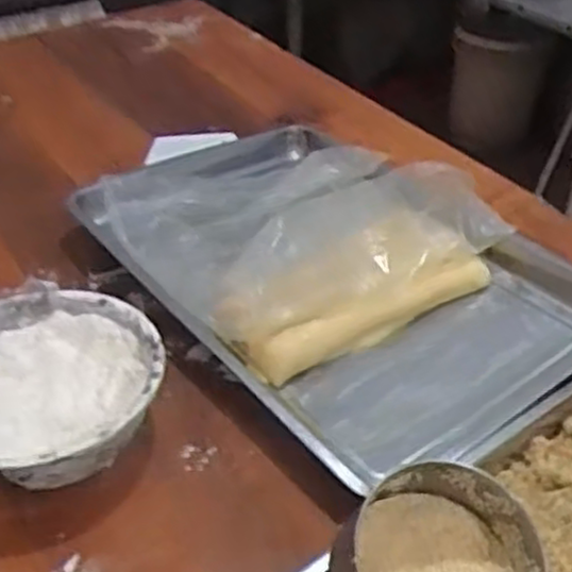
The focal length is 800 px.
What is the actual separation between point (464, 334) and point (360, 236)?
0.16 m

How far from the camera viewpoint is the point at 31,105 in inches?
50.33

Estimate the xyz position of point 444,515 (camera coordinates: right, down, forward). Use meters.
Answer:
(0.122, 0.176, 0.608)

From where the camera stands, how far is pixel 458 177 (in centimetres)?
104.7

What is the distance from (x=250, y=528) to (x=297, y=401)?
0.17 metres

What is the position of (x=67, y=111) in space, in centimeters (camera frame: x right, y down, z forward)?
(-34.0, -27.1, 126.6)

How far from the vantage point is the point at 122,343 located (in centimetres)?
77.7

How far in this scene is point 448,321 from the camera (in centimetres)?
90.7

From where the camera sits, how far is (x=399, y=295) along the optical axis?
900mm

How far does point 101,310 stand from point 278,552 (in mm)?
297

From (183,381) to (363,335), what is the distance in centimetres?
20.0

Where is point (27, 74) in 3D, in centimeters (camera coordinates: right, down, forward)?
(-41.6, -33.8, 131.2)

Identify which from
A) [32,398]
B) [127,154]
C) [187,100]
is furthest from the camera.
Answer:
[187,100]

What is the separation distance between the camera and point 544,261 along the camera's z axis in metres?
0.95

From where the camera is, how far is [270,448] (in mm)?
748

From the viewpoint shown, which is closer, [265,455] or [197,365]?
[265,455]

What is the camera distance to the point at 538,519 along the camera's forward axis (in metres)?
0.61

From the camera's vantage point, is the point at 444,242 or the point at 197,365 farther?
the point at 444,242

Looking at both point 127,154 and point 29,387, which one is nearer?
point 29,387

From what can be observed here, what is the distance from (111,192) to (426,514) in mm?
594

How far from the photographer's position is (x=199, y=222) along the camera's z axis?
1010 mm

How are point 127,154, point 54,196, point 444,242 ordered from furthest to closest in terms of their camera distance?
point 127,154 → point 54,196 → point 444,242

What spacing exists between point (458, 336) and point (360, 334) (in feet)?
0.36
